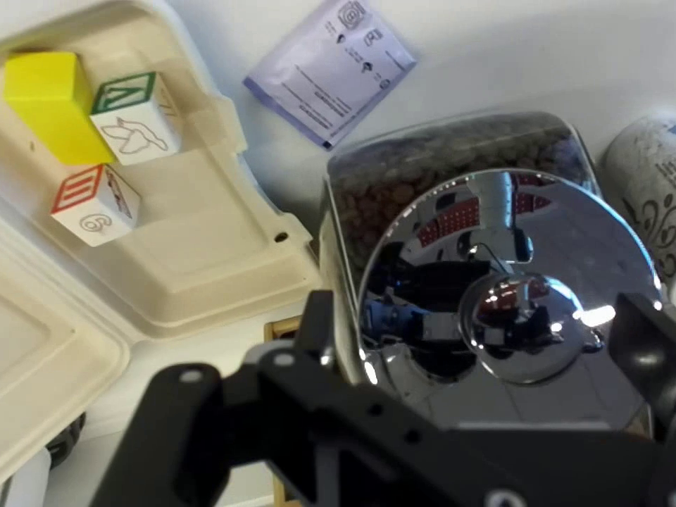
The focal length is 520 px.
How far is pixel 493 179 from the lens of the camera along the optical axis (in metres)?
0.212

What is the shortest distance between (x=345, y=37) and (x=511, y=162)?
0.107 meters

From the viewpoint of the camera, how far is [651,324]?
13.0 cm

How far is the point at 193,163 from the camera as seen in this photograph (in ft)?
1.046

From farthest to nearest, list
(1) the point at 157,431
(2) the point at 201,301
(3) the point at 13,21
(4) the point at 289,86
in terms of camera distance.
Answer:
(2) the point at 201,301 > (4) the point at 289,86 > (3) the point at 13,21 > (1) the point at 157,431

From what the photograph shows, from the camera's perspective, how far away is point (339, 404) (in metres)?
0.091

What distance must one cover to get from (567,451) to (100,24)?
26.3 cm

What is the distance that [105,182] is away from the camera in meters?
0.302

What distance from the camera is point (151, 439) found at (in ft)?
0.299

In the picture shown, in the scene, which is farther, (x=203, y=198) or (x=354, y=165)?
(x=203, y=198)

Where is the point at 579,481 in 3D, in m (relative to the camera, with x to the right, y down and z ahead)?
(0.039, 0.037, 0.080)

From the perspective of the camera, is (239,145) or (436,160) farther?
(239,145)

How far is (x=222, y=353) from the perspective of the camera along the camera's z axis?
18.90 inches

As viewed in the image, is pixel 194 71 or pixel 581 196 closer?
pixel 581 196

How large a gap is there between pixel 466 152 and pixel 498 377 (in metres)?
0.107

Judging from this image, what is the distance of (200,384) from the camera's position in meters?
0.106

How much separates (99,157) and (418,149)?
0.579ft

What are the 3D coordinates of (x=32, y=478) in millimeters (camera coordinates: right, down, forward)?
(-261, 193, 461)

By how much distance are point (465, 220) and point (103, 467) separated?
484mm

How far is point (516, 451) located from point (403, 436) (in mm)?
21

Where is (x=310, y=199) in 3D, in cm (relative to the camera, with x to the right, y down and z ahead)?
(-1.8, -3.7, 35.4)

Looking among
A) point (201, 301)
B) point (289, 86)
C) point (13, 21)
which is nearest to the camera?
point (13, 21)

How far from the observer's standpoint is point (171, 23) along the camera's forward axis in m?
0.225
